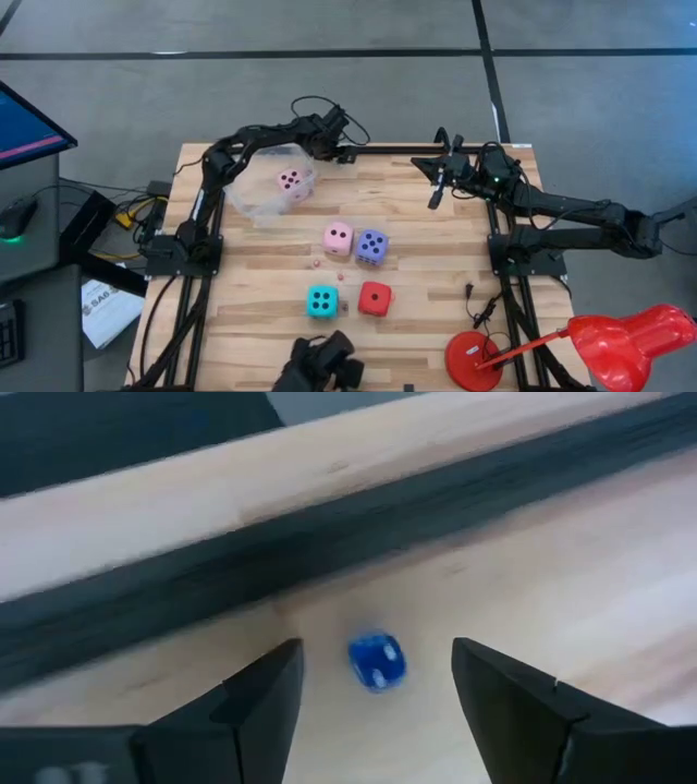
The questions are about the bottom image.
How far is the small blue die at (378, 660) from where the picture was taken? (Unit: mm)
108mm
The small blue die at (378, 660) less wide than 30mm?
yes
